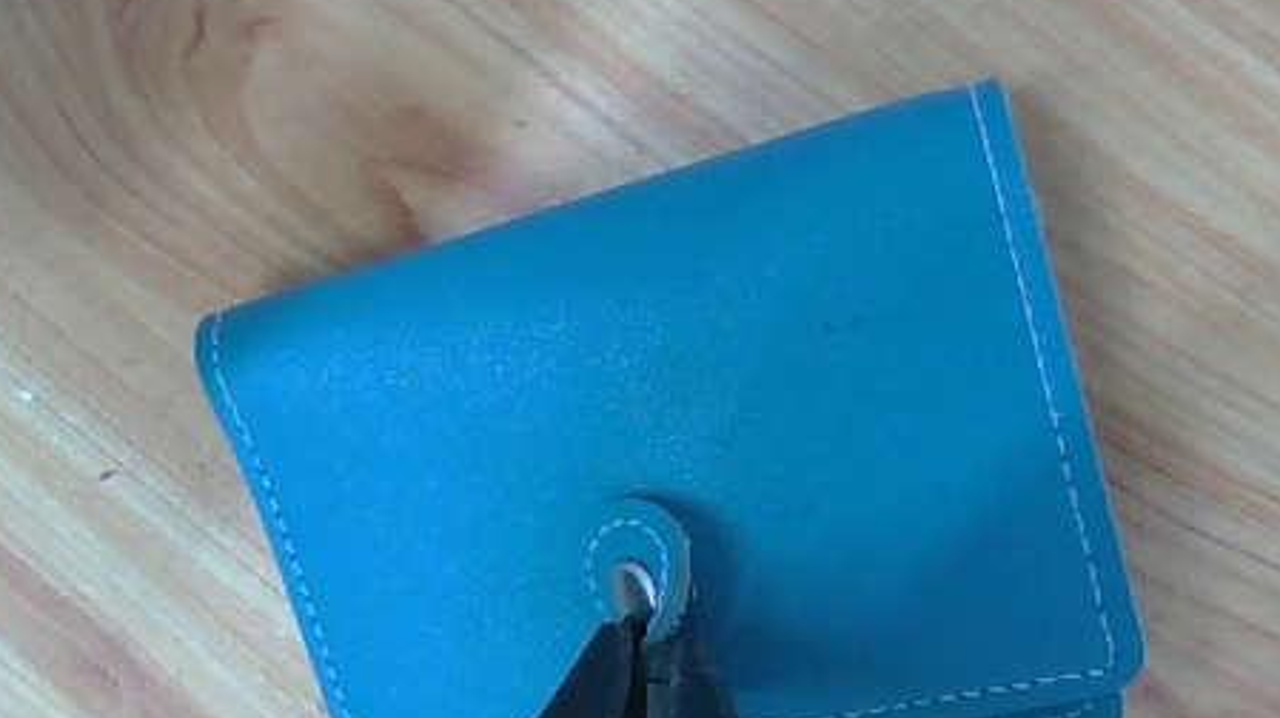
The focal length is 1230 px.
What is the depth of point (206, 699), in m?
0.186
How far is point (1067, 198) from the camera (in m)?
0.148
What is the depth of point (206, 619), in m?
0.184
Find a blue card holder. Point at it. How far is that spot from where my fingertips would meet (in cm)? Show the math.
Where the fingertips would meet: at (654, 659), depth ≈ 14.9 cm
Blue card holder: at (719, 377), depth ≈ 14.4 cm
Forward = object depth - fingertip depth = 14.4 - 14.9 = -0.5 cm
Right of the fingertips ≈ 0.8 cm
Down from the fingertips ≈ -3.4 cm
Distance = √(forward² + right² + down²) = √((-0.5)² + 0.8² + (-3.4)²) = 3.5 cm
